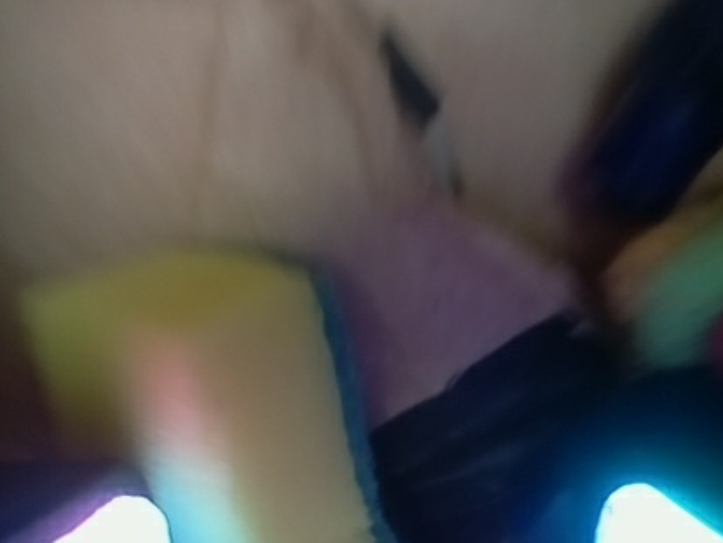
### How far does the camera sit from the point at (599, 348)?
9.1 centimetres

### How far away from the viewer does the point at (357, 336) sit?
9.5 centimetres

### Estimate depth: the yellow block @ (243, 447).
8.6 centimetres

